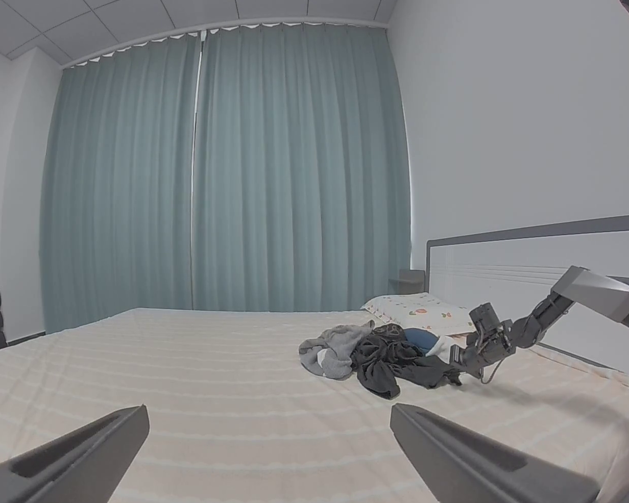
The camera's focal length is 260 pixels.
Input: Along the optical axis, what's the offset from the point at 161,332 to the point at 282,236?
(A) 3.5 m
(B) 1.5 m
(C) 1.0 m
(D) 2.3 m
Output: C
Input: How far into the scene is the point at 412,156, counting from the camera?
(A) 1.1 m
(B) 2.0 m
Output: B
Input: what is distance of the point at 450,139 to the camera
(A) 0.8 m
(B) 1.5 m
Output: B
